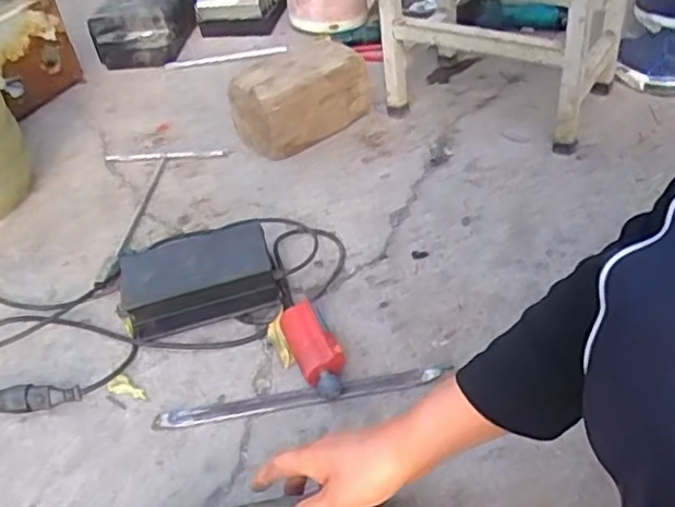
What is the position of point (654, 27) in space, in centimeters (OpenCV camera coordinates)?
(53.9, -38.2, 115.8)

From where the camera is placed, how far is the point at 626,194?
86.3 centimetres

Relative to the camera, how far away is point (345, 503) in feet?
1.635

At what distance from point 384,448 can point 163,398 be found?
303 mm

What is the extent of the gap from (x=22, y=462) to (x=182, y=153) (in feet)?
1.670

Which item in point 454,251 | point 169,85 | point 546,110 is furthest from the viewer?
point 169,85

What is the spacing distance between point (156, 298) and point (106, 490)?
198mm

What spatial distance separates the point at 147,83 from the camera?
1211 mm

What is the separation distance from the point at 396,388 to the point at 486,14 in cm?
76.5

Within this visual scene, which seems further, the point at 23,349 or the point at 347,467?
the point at 23,349

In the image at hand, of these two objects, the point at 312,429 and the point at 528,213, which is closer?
the point at 312,429

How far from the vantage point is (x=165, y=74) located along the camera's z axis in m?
1.226

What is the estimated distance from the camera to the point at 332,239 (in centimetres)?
85.7

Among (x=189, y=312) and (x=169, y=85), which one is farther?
(x=169, y=85)

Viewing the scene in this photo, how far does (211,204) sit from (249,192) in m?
0.056

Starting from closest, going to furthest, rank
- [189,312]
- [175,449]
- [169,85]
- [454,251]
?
[175,449]
[189,312]
[454,251]
[169,85]

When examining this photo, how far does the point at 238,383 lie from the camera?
712 millimetres

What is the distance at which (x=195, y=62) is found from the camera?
1.246 m

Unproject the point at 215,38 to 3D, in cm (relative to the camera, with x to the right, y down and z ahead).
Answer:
(-22.6, -39.9, 129.3)

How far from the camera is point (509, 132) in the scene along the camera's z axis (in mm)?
1007

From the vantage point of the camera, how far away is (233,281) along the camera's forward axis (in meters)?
0.739

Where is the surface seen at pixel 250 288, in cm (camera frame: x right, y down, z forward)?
(-9.5, 3.8, 74.8)

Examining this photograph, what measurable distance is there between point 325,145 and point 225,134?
0.521 feet
